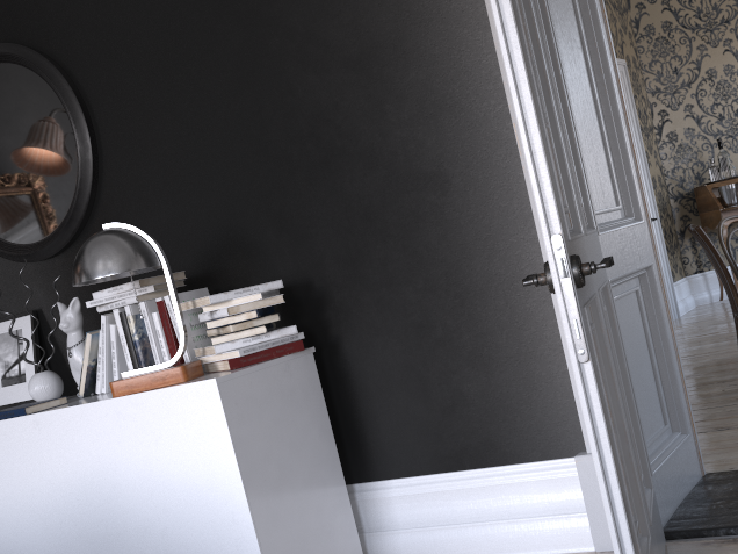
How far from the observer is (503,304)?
11.6 ft

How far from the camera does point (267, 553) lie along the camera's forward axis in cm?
339

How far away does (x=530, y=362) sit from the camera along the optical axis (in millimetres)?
3495

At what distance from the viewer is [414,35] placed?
3.57 meters

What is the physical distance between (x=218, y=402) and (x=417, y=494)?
0.87m

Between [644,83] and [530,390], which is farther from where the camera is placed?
[644,83]

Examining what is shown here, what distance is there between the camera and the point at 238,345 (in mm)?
3657

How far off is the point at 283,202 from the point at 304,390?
28.5 inches

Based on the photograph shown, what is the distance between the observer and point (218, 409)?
11.1 ft

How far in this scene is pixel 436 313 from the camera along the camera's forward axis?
12.0 ft

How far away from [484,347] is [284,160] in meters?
1.04

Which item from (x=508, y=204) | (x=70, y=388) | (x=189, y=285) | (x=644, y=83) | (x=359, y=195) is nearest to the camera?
(x=508, y=204)

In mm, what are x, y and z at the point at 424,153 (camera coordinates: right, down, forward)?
(194, -425, 3609)

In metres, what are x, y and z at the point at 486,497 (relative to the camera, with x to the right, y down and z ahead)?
(0.42, 0.79, 3.62)

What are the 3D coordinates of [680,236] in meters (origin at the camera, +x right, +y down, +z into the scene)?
(3.23, -0.43, 10.52)

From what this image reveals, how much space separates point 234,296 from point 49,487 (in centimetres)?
101

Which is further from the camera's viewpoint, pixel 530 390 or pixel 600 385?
pixel 530 390

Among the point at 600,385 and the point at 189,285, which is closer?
the point at 600,385

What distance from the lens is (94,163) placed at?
4.38 m

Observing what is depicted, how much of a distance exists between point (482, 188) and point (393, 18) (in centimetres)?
66

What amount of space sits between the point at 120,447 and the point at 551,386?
4.96 feet

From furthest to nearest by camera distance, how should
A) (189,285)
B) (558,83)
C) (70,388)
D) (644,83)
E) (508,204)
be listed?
1. (644,83)
2. (70,388)
3. (189,285)
4. (508,204)
5. (558,83)

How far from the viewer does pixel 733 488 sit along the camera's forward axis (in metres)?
3.64
